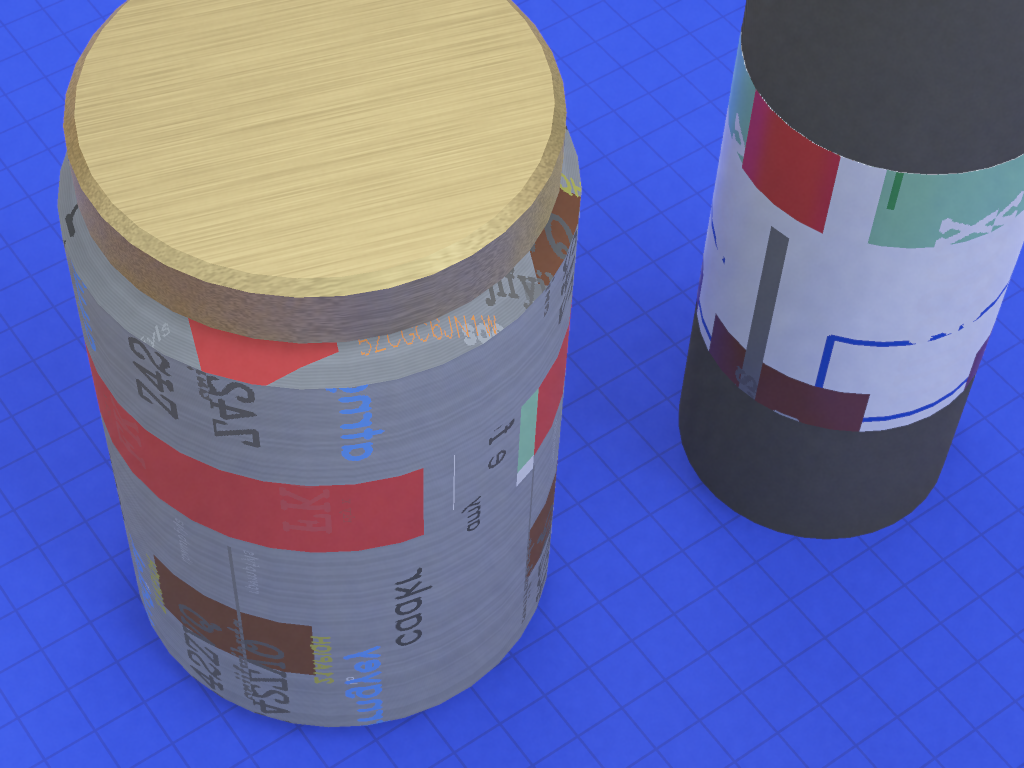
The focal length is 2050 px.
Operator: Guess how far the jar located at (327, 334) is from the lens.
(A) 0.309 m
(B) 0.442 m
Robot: (A)
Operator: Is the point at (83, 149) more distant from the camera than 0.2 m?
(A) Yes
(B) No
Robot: (A)
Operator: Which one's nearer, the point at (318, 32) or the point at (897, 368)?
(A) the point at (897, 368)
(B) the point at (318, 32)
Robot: (B)
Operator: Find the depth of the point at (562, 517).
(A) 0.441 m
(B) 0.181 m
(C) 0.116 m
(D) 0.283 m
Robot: (A)
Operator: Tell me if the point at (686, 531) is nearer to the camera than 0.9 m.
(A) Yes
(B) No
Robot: (A)
